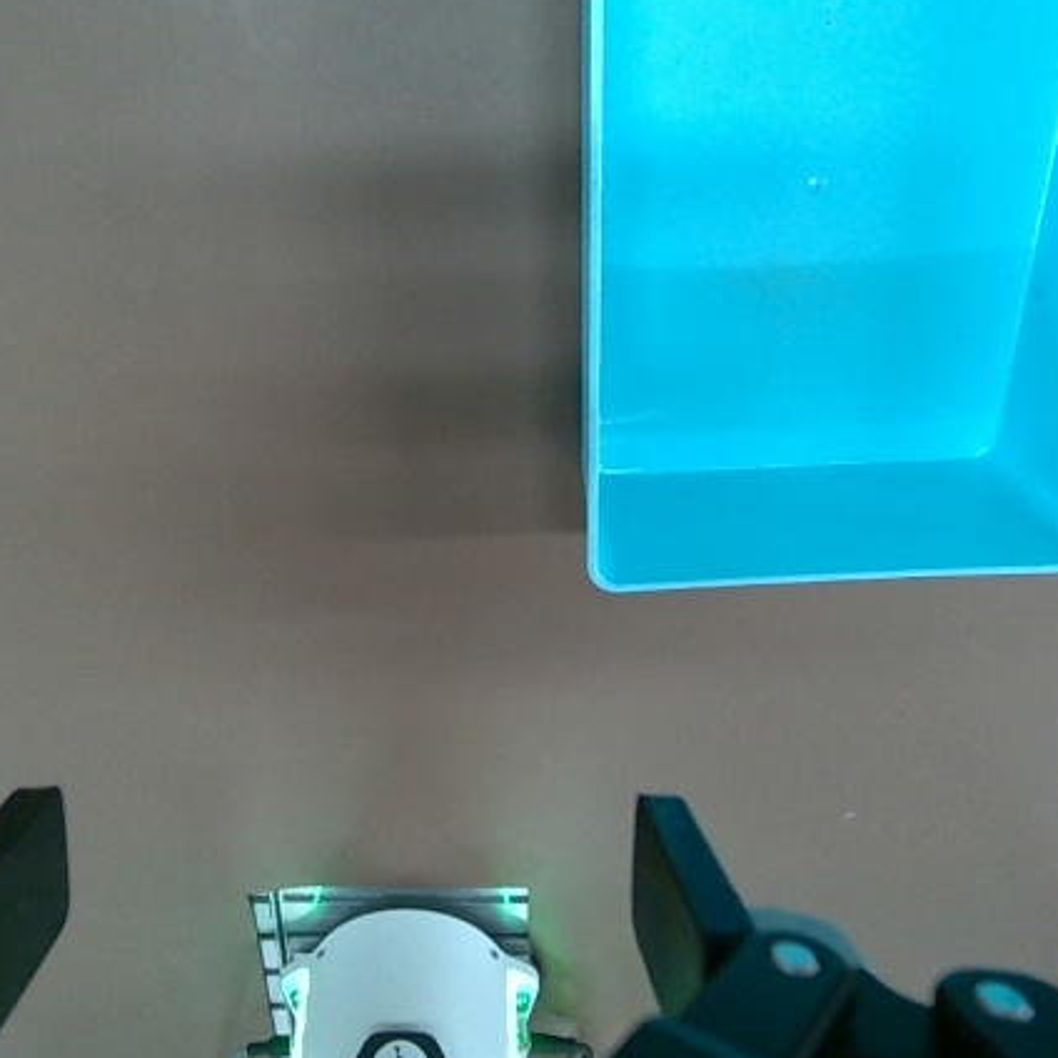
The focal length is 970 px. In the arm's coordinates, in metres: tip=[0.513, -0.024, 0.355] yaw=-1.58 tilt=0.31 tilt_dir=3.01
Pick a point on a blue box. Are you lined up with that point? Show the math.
Blue box: at (902, 128)
Going straight down, the gripper lands at: (418, 297)
Gap right in the image ≈ 0.227 m
Gap up in the image ≈ 0.080 m
Image right, in the arm's axes = (cos(yaw), sin(yaw)) = (cos(-1.58), sin(-1.58)) = (-0.009, -1.000)
Image up, in the arm's axes = (-sin(yaw), cos(yaw)) = (1.000, -0.009)
Move = gap right · image right + gap up · image up = 0.227 · (-0.009, -1.000) + 0.080 · (1.000, -0.009) = (0.078, -0.228) m
Target = tip + move = (0.513, -0.024) + (0.078, -0.228) = (0.591, -0.252) m
Distance to move = √(0.078² + (-0.228)²) = 0.241 m
Lined up (within 0.02 m)? 0.241 ≥ 0.02, so no
